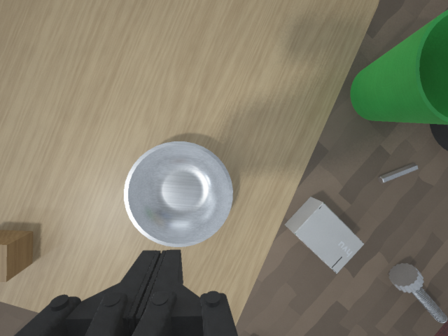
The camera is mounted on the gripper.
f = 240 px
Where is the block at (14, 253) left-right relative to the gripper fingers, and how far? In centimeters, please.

left: 14.9 cm

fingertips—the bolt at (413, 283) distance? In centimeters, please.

about 27.1 cm

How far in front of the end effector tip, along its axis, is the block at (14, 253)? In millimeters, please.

about 90 mm

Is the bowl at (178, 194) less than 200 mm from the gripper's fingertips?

yes

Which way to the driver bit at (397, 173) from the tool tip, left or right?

right

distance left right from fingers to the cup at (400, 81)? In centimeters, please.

right: 15.5 cm

